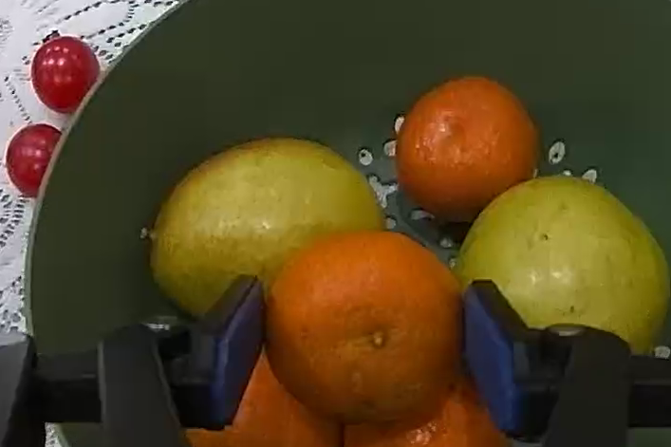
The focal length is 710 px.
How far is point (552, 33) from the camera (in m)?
0.219
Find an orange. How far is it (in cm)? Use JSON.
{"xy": [363, 311], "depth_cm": 13.7}
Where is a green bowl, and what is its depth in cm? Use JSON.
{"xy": [321, 38], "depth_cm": 22.9}
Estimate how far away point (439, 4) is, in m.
0.225
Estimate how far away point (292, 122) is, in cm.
24.3
